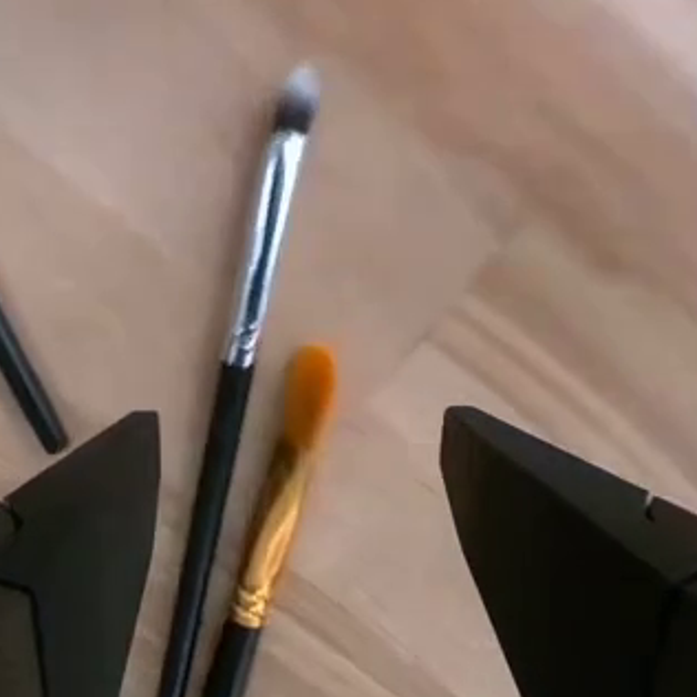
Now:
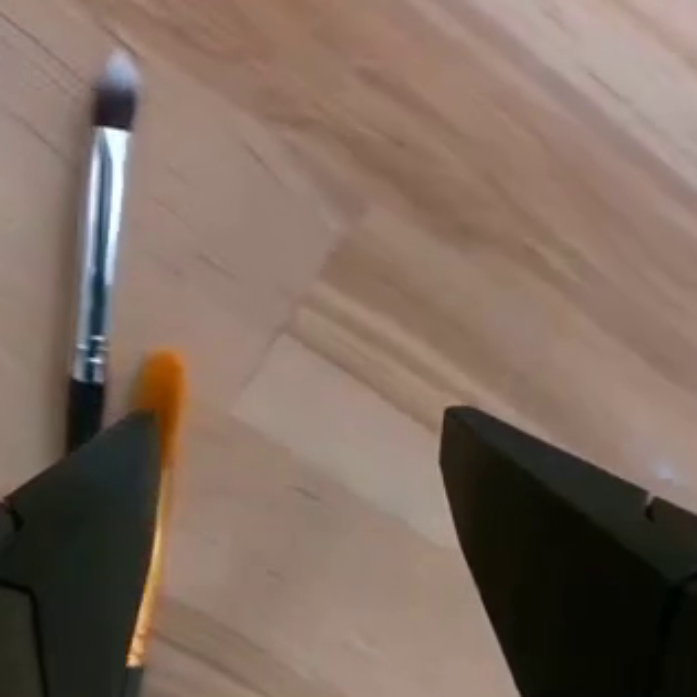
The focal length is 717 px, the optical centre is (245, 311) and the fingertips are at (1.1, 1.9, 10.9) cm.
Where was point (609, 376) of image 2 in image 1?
out of view
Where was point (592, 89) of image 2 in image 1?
out of view
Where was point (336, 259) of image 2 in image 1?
[485, 275]
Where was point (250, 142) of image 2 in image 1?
[416, 159]
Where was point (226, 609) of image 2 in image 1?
[342, 590]
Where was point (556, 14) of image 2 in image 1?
out of view
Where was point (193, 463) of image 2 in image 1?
[334, 450]
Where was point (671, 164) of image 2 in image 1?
out of view
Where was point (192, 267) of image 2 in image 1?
[350, 269]
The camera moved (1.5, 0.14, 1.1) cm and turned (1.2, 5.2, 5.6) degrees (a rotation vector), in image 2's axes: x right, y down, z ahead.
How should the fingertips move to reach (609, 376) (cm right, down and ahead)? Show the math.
Match in image 1: out of view, so can't triangulate
Estimated depth ≈ 12.6 cm
Right of the camera = (x − centre x) × depth / focal length = (609 − 245) × 12.6 / 717 = 6.4 cm
Down from the camera = (y − centre y) × depth / focal length = (376 − 311) × 12.6 / 717 = 1.1 cm
From the fingertips = (right, down, depth) − fingertips = (6.4, 1.1, 12.6) − (1.1, 1.9, 10.9) = (5.3, -0.8, 1.7) cm
Would closing now pinch that exact spot? no
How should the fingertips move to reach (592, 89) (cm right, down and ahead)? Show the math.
Match in image 1: out of view, so can't triangulate
Estimated depth ≈ 11.6 cm
Right of the camera = (x − centre x) × depth / focal length = (592 − 245) × 11.6 / 717 = 5.6 cm
Down from the camera = (y − centre y) × depth / focal length = (89 − 311) × 11.6 / 717 = -3.6 cm
From the fingertips = (right, down, depth) − fingertips = (5.6, -3.6, 11.6) − (1.1, 1.9, 10.9) = (4.5, -5.5, 0.7) cm
Would closing now pinch that exact spot? no
